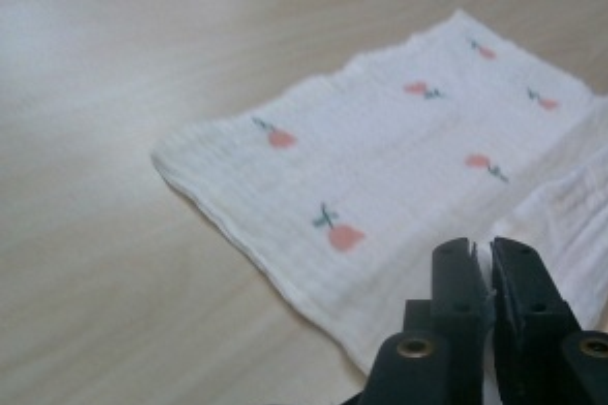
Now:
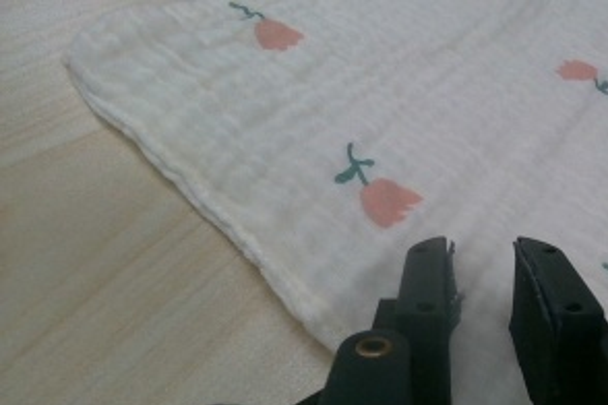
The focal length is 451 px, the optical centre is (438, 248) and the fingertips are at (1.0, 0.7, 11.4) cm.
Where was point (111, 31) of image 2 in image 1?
[181, 137]
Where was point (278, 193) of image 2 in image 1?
[278, 231]
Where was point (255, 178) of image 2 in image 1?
[264, 222]
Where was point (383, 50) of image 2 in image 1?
[348, 148]
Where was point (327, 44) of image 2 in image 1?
[313, 144]
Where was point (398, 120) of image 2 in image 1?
[354, 191]
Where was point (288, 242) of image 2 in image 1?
[283, 260]
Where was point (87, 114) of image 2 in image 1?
[164, 185]
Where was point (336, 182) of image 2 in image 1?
[313, 226]
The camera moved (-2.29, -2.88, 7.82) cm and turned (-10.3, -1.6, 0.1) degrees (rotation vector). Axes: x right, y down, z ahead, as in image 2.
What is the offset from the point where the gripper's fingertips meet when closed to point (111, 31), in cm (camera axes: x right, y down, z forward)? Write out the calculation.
Same point in image 1: (181, 137)
Lens distortion: small
Without the rotation = (181, 137) rotated by (10.3, 1.6, -0.1) degrees = (182, 49)
Disparity in x = 182 - 111 = 71 px
Pixels from centre = 182 - 438 = -256 px
Depth = (focal length · move right - pixels from centre · move ahead) / disparity = (451 · (-2.29) - (-256) · 7.82) / 71 = (-1032.79 - (-2001.92)) / 71 = 969.13 / 71 = 13.6 cm
Right of the camera ≈ -10.0 cm
Down from the camera ≈ -6.7 cm
From the fingertips = (right, down, depth) - fingertips = (-10.0, -6.7, 13.6) - (1.0, 0.7, 11.4) = (-11.0, -7.4, 2.2) cm
If I closed now, would that point be between the fingertips? no
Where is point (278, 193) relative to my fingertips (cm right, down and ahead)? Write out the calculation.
Same point in image 1: (278, 231)
Lens distortion: small
Without the rotation = (278, 231) rotated by (10.3, 1.6, -0.1) degrees = (288, 149)
Disparity in y = 149 - 193 = -44 px
Pixels from centre = 149 - 248 = -99 px
Depth = (focal length · move down - pixels from centre · move ahead) / disparity = (451 · (-2.88) - (-99) · 7.82) / (-44) = (-1298.88 - (-774.18)) / (-44) = -524.7 / (-44) = 11.9 cm
Right of the camera = (x - centre x) · depth / focal length = (278 - 438) · 11.9 / 451 = -4.2 cm
Down from the camera = (y - centre y) · depth / focal length = (193 - 248) · 11.9 / 451 = -1.5 cm
From the fingertips = (right, down, depth) - fingertips = (-4.2, -1.5, 11.9) - (1.0, 0.7, 11.4) = (-5.2, -2.2, 0.5) cm
If I closed now, would that point be between the fingertips? no
